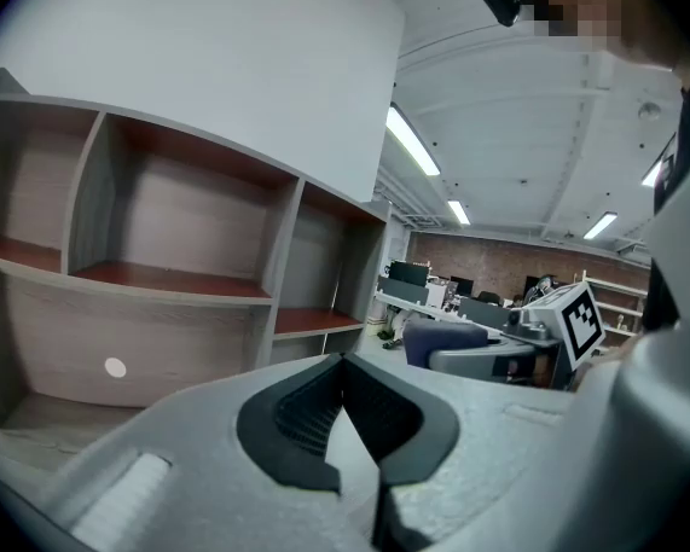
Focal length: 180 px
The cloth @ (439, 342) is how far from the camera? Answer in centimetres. Looks like 16.3 cm.
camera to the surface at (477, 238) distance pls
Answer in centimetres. Its depth is about 423.2 cm.
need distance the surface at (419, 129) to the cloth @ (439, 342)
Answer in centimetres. I'd say 261.2 cm.
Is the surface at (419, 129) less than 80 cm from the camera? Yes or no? No.
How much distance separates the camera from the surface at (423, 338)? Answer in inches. I'd say 6.6 in.
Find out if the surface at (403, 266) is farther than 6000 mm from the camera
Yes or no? No.
